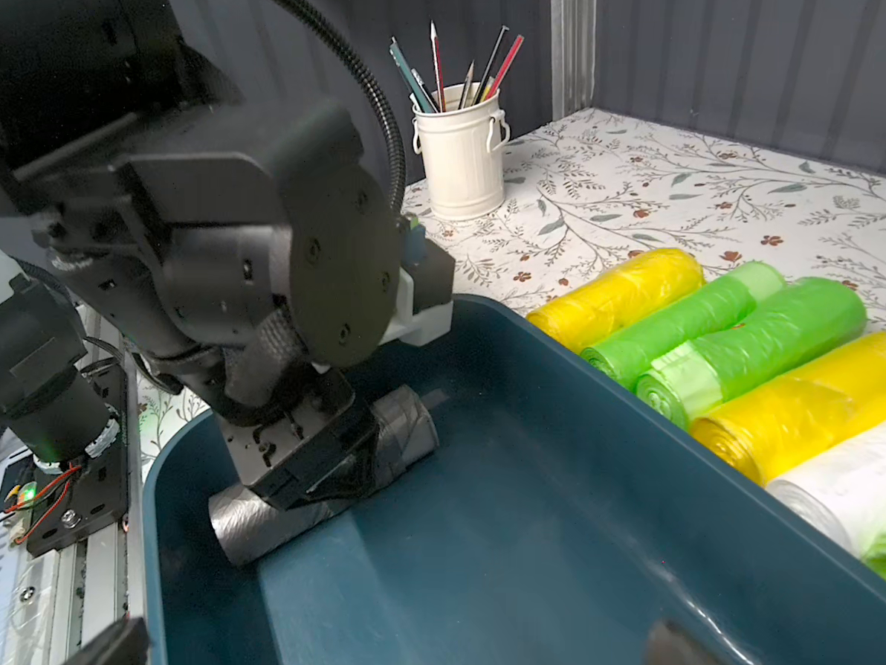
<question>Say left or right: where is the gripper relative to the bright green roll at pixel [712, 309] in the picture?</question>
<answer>Left.</answer>
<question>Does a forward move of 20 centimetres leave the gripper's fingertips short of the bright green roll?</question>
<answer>Yep.</answer>
